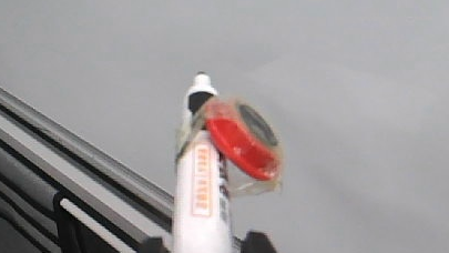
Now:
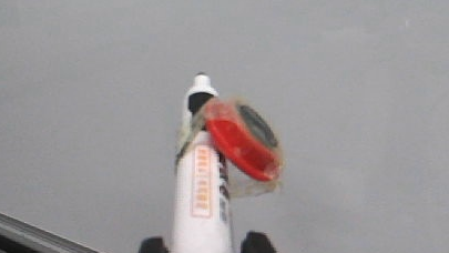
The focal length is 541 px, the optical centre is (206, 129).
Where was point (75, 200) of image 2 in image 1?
[144, 140]
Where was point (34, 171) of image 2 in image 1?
[105, 104]
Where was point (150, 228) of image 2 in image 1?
hidden
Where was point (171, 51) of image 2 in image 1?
[255, 32]
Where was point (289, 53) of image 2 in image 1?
[385, 66]
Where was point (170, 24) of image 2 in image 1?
[257, 5]
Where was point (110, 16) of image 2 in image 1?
out of view
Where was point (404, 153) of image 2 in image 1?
out of view
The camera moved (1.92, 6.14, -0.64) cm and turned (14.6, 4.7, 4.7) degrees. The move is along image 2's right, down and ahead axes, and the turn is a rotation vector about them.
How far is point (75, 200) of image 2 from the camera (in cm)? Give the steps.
Same point in image 1: (144, 140)
Lens distortion: small
Without the rotation = (144, 140) rotated by (-14.6, -4.7, -4.7) degrees = (102, 290)
Parallax in y = 290 - 200 = 90 px
Pixels from centre = 290 - 129 = 161 px
Depth = (focal length * move down - pixels from centre * move ahead) / parallax = (541 * 6.14 - 161 * (-0.64)) / 90 = (3321.74 - (-103.04)) / 90 = 3424.78 / 90 = 38.1 cm
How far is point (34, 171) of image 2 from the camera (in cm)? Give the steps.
Same point in image 1: (105, 104)
Lens distortion: small
Without the rotation = (105, 104) rotated by (-14.6, -4.7, -4.7) degrees = (59, 255)
Parallax in y = 255 - 171 = 84 px
Pixels from centre = 255 - 129 = 126 px
Depth = (focal length * move down - pixels from centre * move ahead) / parallax = (541 * 6.14 - 126 * (-0.64)) / 84 = (3321.74 - (-80.64)) / 84 = 3402.38 / 84 = 40.5 cm
